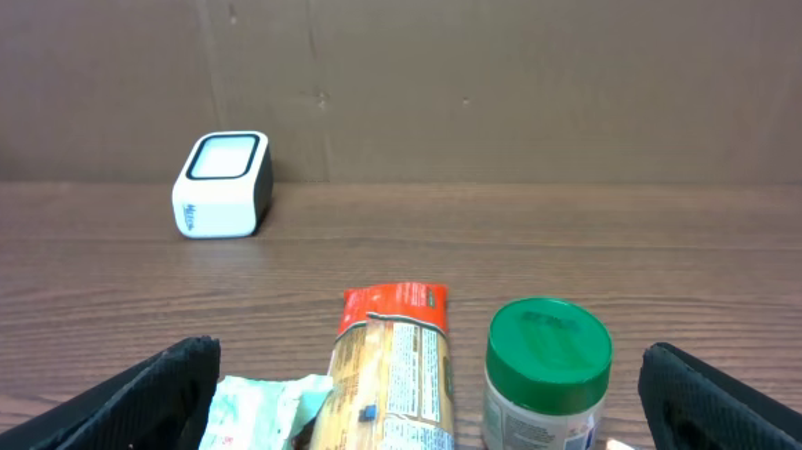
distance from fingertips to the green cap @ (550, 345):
16 centimetres
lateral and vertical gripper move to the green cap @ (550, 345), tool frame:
right 6 centimetres / down 10 centimetres
